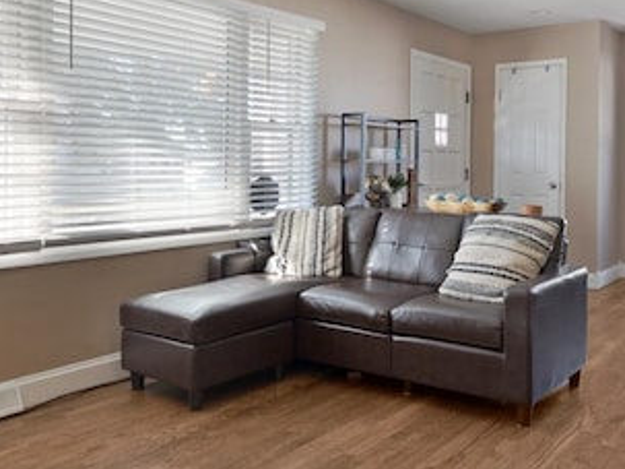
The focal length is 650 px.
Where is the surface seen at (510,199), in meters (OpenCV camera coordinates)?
(2.03, -0.36, 6.40)

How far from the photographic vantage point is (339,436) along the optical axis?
2.85m

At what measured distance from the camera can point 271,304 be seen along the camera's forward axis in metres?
3.52

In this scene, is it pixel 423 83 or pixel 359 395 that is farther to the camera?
pixel 423 83

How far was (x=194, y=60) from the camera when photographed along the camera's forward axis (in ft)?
13.4

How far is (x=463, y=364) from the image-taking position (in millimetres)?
2996

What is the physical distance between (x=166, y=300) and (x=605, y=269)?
4.33m

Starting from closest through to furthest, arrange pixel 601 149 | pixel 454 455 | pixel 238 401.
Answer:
1. pixel 454 455
2. pixel 238 401
3. pixel 601 149

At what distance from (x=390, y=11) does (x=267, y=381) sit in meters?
3.37

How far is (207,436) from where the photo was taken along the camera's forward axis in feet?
9.67

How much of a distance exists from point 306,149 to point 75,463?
2653 mm

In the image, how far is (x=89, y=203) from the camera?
3692 millimetres

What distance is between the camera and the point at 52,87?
3496 mm

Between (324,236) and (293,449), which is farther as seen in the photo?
(324,236)

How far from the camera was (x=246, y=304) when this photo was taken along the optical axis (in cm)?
341

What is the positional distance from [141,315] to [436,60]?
3.80 m

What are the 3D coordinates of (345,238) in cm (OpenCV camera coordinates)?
(23, 2, 413)

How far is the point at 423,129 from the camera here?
233 inches

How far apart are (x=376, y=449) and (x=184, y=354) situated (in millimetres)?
1042

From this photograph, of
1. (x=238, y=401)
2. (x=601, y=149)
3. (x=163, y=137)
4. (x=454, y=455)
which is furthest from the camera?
(x=601, y=149)

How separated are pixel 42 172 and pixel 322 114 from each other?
6.71ft

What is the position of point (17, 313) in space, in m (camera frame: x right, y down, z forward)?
(-1.35, 0.36, 3.47)

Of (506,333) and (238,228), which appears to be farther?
(238,228)
